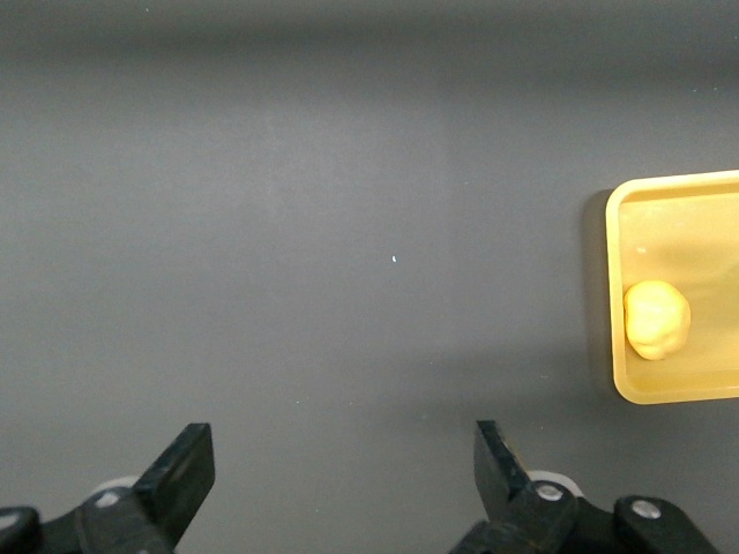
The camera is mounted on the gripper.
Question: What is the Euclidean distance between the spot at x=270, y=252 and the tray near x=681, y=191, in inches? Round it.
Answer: 19 in.

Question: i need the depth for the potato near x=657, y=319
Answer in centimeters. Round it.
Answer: 49 cm.

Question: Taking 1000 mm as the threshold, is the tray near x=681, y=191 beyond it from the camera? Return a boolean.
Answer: False

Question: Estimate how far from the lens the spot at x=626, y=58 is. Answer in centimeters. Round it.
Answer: 53 cm.

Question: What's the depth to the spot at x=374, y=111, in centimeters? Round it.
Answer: 54 cm.

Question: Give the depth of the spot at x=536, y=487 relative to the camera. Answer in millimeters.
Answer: 109 mm.

